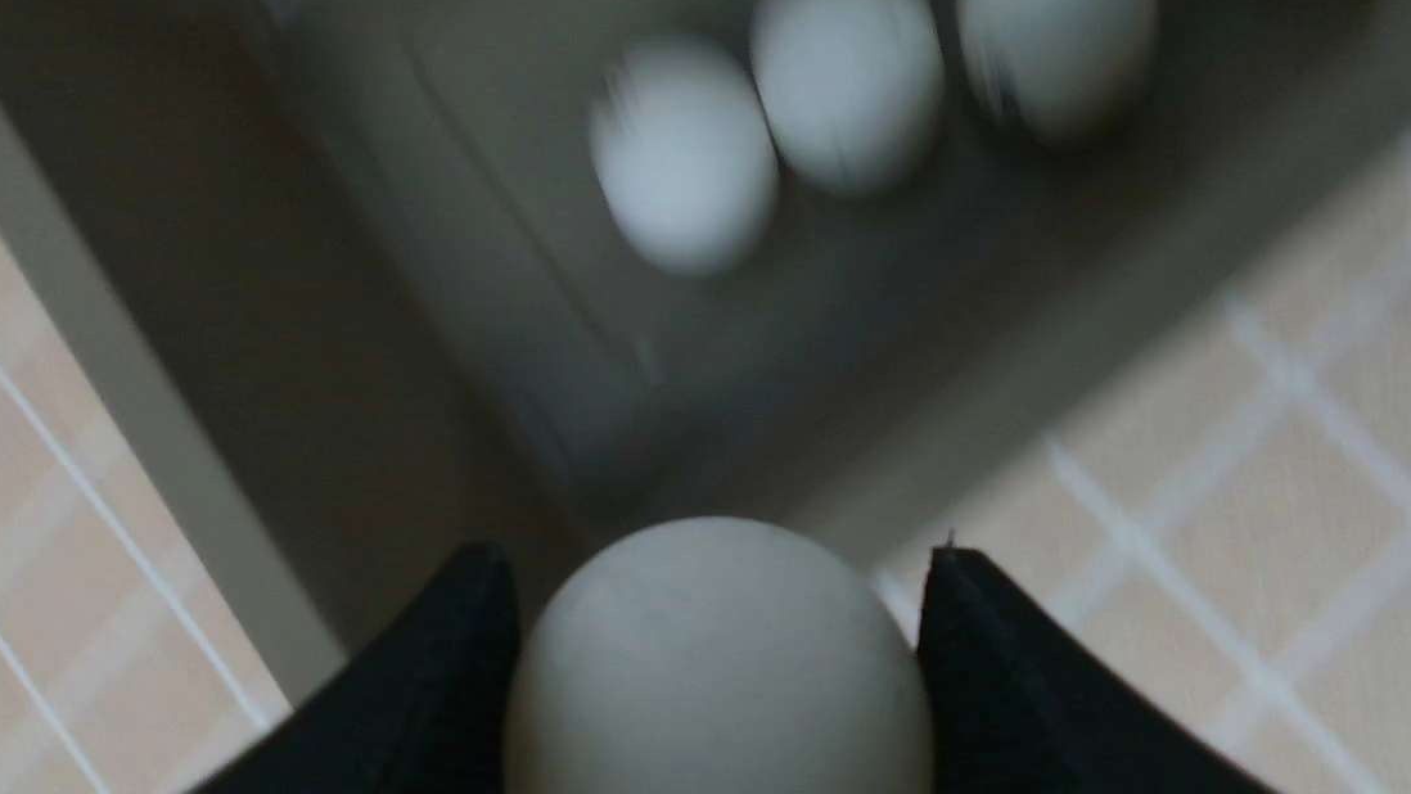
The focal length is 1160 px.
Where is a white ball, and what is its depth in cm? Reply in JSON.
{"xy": [848, 57], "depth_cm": 22.9}
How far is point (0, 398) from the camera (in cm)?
31.4
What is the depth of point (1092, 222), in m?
0.252
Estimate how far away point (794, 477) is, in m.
0.263
